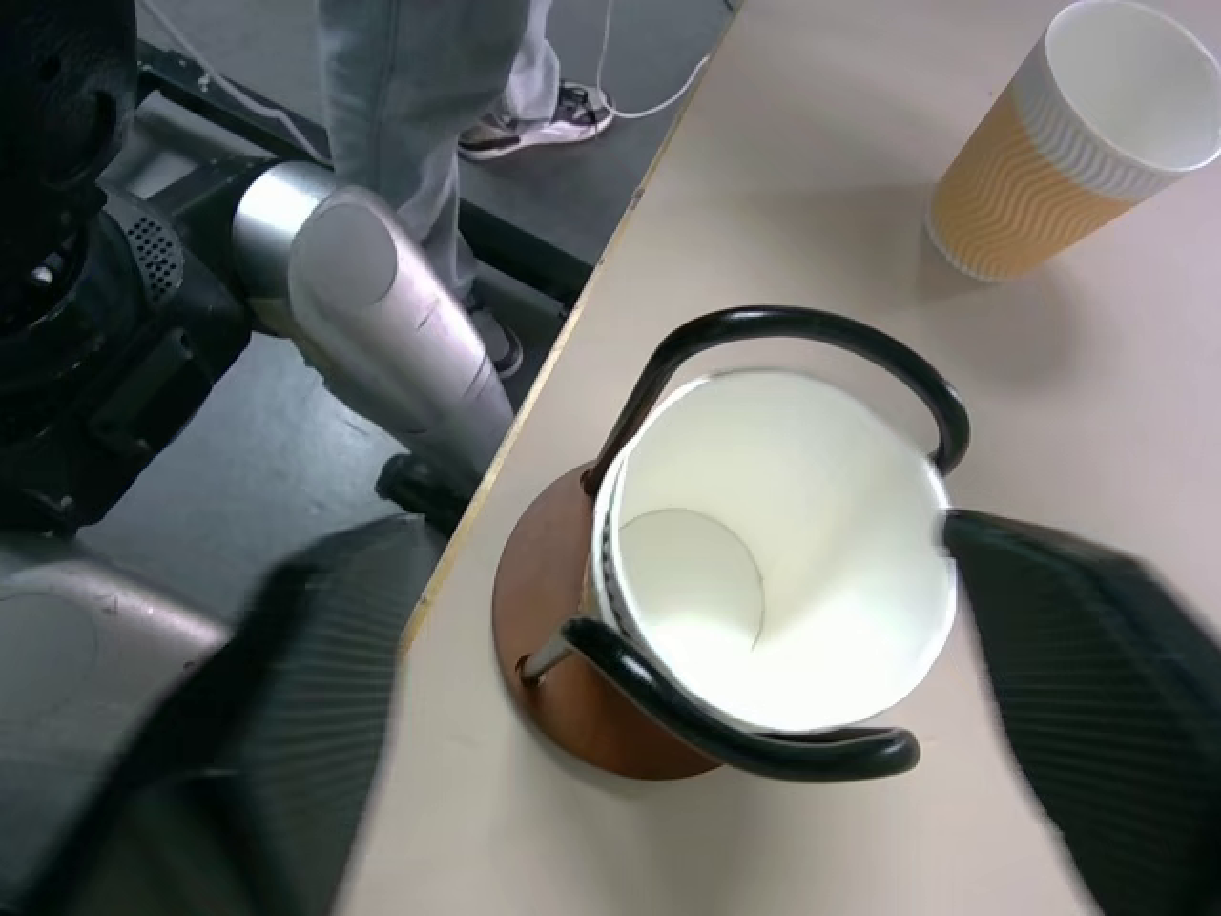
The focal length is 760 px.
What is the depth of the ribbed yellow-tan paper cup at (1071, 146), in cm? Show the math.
Real size ~ 6.4 cm
Opposite edges: (1022, 63), (1115, 218)
Apparent size = sqrt((1115 - 1022)**2 + (218 - 63)**2) = 181 px
Depth = focal length * real size / apparent size = 760 * 6.4 / 181 = 26.9 cm
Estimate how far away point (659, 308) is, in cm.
29.4
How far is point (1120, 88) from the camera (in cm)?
25.8
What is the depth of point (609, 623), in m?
0.156
